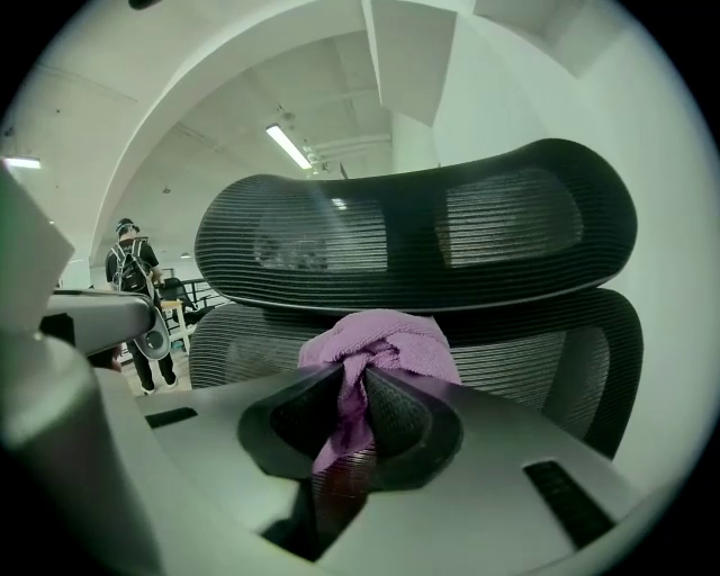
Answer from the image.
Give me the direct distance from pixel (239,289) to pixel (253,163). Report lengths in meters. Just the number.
4.019
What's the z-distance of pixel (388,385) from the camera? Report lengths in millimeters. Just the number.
74
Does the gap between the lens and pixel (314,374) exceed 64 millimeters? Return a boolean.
true
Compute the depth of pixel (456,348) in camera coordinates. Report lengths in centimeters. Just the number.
12.5
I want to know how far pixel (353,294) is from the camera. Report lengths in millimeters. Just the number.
122
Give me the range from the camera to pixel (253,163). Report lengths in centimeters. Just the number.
269.0
